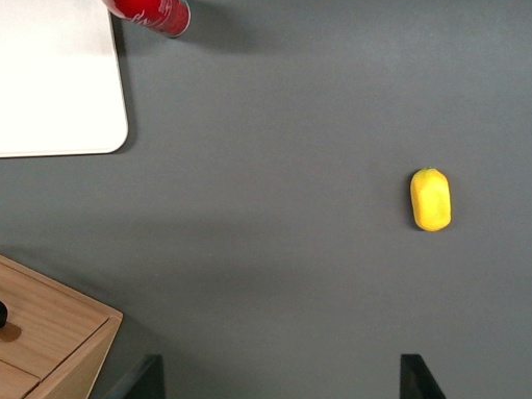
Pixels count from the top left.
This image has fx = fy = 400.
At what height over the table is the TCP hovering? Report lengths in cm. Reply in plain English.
The drop is 40 centimeters.
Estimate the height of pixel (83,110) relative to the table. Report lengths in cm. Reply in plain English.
Its height is 0 centimeters.
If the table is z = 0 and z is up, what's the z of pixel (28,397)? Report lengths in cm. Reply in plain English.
It's 20 centimeters up.
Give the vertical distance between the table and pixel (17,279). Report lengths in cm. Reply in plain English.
It's 4 centimeters up.
